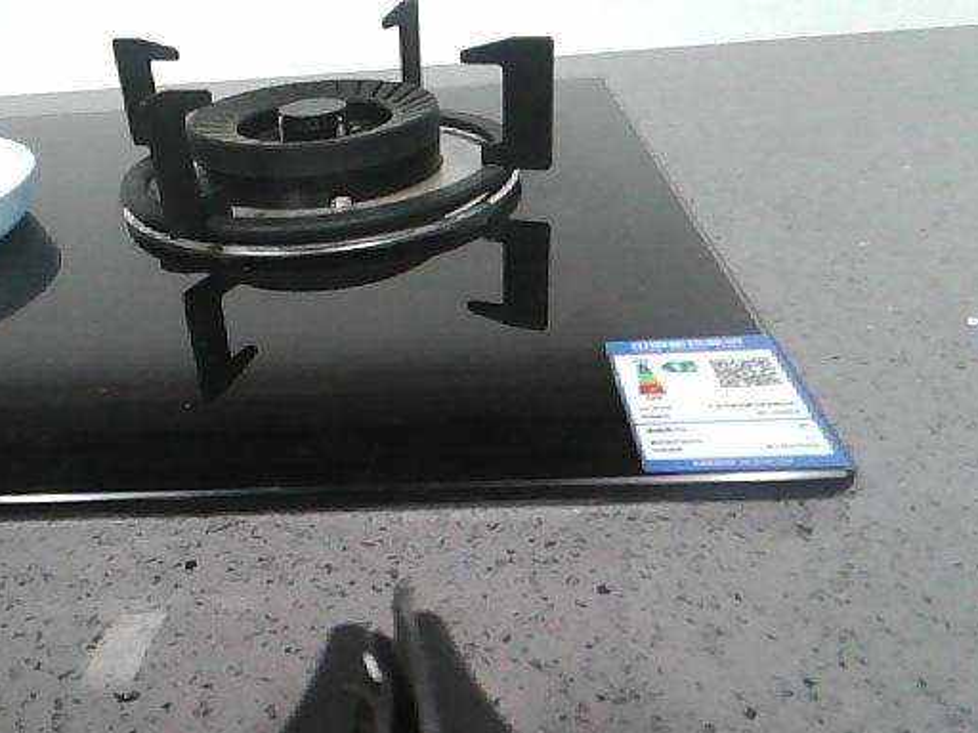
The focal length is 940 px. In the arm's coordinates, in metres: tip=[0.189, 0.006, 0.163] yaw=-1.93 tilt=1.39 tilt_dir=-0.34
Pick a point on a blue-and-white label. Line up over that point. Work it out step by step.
Blue-and-white label: pixel (717, 401)
Spot straight below the gripper: below the picture
Offset right in the picture ≈ 0.083 m
Offset up in the picture ≈ 0.133 m
Picture right, in the arm's axes = (cos(yaw), sin(yaw)) = (cos(-1.93), sin(-1.93)) = (-0.352, -0.936)
Picture up, in the arm's axes = (-sin(yaw), cos(yaw)) = (0.936, -0.352)
Move = offset right × picture right + offset up × picture up = 0.083 × (-0.352, -0.936) + 0.133 × (0.936, -0.352) = (0.095, -0.125) m
Target = tip + move = (0.189, 0.006) + (0.095, -0.125) = (0.284, -0.119) m
Length of the move = √(0.095² + (-0.125)²) = 0.157 m
Lined up already (within 0.02 m)? 0.157 ≥ 0.02, so no
